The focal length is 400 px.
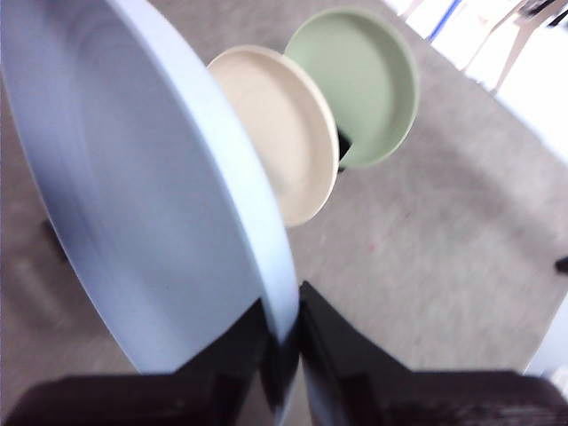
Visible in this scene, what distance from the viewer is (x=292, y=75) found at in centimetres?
38.7

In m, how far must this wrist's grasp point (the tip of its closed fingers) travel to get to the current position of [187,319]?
0.09

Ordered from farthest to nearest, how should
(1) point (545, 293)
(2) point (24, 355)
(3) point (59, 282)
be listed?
(1) point (545, 293), (3) point (59, 282), (2) point (24, 355)

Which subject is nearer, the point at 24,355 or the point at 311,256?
the point at 24,355

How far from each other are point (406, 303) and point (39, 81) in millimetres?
466

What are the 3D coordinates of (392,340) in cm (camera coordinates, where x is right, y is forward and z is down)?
(12.5, 49.5, 15.5)

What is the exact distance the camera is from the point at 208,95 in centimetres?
8.7

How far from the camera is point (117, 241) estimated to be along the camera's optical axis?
0.22m

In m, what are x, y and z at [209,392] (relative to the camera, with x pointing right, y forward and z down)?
(-0.011, 0.054, 0.024)

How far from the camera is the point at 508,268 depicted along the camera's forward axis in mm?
591

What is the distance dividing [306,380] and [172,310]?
0.403ft

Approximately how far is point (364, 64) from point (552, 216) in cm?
42.5

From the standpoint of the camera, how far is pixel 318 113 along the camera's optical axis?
0.38 m

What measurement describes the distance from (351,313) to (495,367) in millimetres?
200

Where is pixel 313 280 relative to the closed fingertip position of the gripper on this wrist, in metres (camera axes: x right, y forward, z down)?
(0.028, 0.381, 0.055)

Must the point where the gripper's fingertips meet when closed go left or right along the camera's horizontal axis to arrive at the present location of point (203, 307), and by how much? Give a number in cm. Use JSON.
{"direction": "left", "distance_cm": 4.0}

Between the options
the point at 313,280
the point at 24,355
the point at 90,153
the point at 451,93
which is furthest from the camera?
the point at 451,93

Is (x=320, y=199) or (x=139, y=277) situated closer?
(x=139, y=277)

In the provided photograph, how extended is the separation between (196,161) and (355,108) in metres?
0.41

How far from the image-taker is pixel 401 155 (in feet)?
2.10

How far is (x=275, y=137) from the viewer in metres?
0.44

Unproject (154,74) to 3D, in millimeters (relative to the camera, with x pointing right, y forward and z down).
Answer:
(-44, 132, -45)

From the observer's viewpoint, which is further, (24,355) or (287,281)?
(24,355)

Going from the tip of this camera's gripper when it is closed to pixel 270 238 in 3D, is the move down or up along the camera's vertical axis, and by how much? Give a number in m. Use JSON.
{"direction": "up", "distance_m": 0.024}

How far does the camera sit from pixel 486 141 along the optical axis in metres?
0.71

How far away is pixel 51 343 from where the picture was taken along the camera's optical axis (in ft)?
1.32

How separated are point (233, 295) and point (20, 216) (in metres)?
0.40
